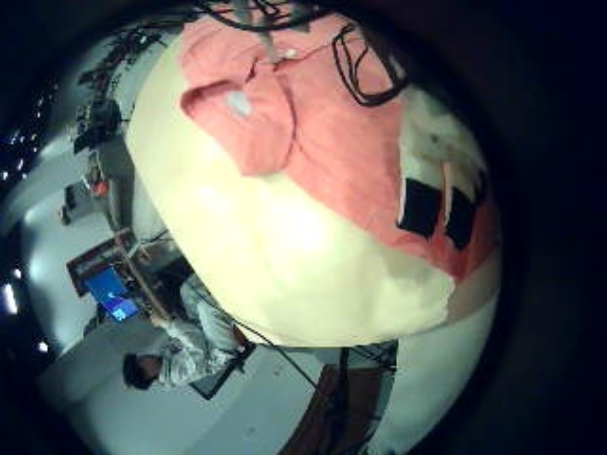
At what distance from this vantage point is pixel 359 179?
100 mm

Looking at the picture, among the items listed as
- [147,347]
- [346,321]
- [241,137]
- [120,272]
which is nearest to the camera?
[241,137]

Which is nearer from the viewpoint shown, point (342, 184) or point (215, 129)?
point (342, 184)

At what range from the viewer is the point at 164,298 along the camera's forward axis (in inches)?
62.69

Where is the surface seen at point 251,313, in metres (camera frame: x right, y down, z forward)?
(0.007, 0.139, 0.303)

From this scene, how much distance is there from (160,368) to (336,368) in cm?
141.4

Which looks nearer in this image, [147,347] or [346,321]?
[346,321]

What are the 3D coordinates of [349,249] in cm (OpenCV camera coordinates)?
(11.4, -0.3, 13.8)

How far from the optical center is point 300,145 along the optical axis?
114 millimetres

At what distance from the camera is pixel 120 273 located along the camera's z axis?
4.010 ft

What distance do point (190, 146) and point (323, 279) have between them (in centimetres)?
28.4

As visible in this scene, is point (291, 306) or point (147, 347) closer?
point (291, 306)

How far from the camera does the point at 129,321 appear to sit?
1.60m

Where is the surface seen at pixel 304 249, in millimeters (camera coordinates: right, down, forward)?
(70, -4, 169)

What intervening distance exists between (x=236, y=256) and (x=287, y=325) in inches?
6.59

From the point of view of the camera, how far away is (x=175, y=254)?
1030 mm

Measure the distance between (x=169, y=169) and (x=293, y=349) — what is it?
200.6cm

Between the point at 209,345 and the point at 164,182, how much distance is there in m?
0.90

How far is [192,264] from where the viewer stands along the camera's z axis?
0.35 metres

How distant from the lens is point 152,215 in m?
2.10

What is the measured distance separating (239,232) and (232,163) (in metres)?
0.10

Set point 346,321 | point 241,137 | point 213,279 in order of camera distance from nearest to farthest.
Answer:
point 241,137, point 346,321, point 213,279

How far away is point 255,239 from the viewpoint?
0.670 feet
